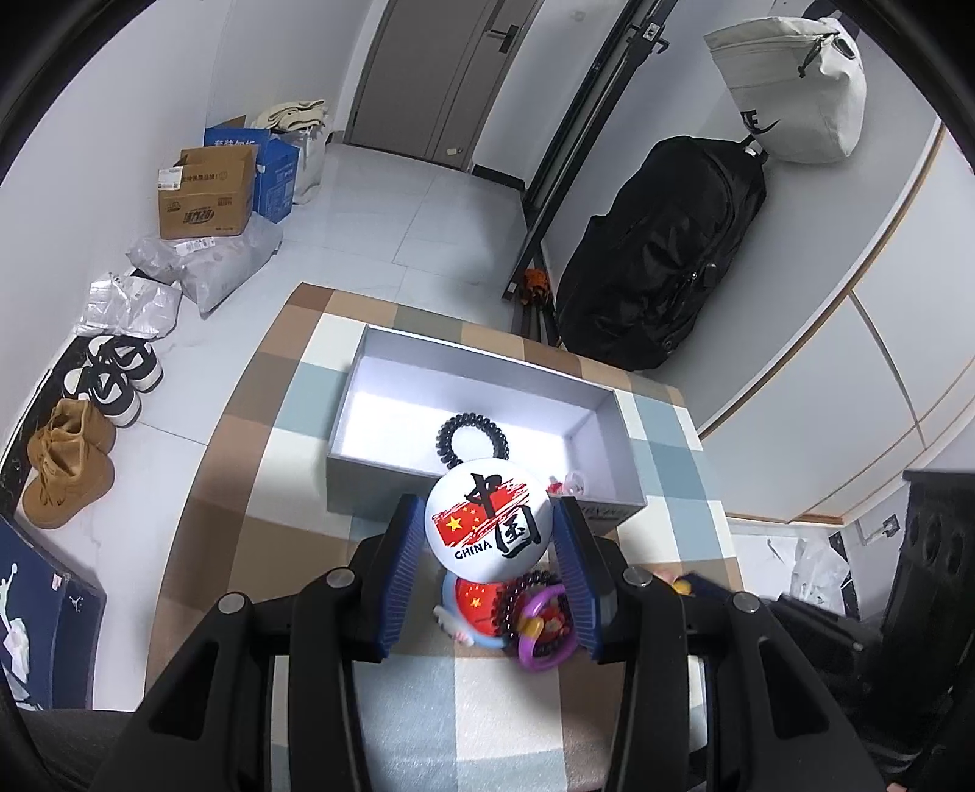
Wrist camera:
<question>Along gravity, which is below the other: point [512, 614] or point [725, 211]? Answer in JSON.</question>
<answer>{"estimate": "point [512, 614]"}</answer>
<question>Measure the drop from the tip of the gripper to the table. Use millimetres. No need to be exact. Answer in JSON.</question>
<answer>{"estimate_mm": 90}</answer>
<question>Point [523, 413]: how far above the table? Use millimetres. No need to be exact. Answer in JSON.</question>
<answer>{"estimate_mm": 16}</answer>
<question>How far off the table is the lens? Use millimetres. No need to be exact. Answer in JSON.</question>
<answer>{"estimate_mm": 206}</answer>
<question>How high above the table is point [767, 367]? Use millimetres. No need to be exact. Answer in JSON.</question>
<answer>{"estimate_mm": 88}</answer>
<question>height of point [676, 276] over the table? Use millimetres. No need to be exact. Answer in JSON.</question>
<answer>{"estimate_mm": 88}</answer>
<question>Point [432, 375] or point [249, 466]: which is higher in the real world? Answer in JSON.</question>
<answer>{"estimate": "point [432, 375]"}</answer>
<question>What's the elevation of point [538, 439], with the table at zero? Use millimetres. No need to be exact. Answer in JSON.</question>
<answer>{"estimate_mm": 0}</answer>
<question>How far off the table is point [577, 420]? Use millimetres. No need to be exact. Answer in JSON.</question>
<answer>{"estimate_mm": 21}</answer>
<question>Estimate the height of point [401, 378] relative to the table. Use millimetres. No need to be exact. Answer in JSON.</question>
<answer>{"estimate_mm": 22}</answer>
